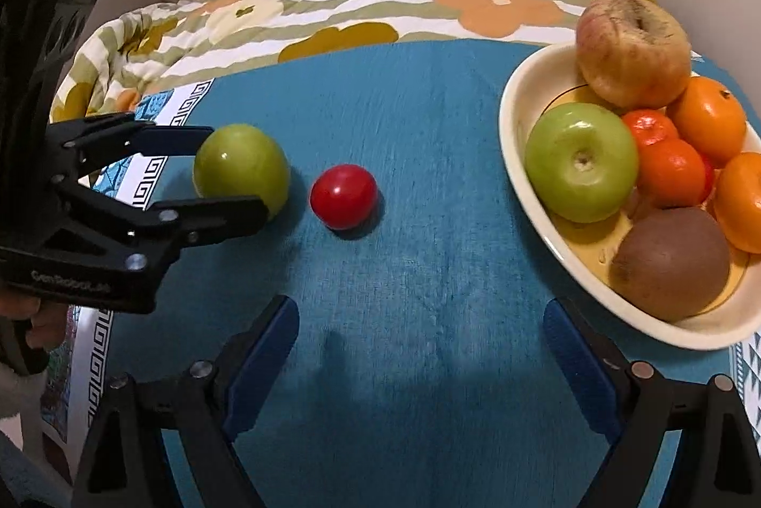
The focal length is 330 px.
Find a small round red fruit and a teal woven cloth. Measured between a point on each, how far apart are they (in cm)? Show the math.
Small round red fruit: pixel (343, 196), depth ≈ 14.7 cm
Teal woven cloth: pixel (418, 219), depth ≈ 16.2 cm
Gap across the image ≈ 3.6 cm
Depth gap = 16.2 - 14.7 = 1.5 cm
Distance = sqrt(gap across the image^2 + depth gap^2) = sqrt(3.6^2 + 1.5^2) = 3.9 cm
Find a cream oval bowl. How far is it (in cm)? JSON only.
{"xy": [525, 198], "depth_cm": 12.3}
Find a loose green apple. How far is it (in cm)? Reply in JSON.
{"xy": [241, 165], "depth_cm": 13.7}
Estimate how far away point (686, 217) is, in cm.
10.3
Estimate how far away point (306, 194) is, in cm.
17.8
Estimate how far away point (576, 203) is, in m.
0.118
